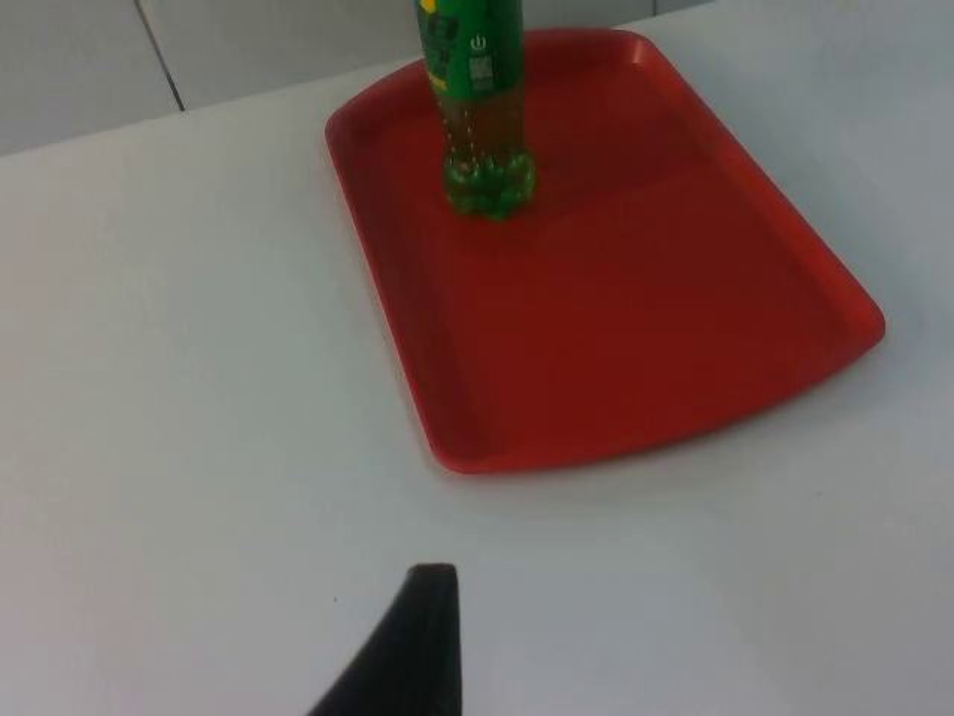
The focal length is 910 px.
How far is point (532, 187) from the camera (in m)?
0.601
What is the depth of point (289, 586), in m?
0.445
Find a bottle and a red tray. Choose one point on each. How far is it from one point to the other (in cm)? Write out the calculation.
Bottle: pixel (471, 38), depth ≈ 49.0 cm
Red tray: pixel (661, 299), depth ≈ 53.8 cm
Difference across the image ≈ 17.4 cm
Depth difference = 53.8 - 49.0 = 4.8 cm
Distance = √(difference across the image² + depth difference²) = √(17.4² + 4.8²) = 18.0 cm
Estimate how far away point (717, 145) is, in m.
0.616
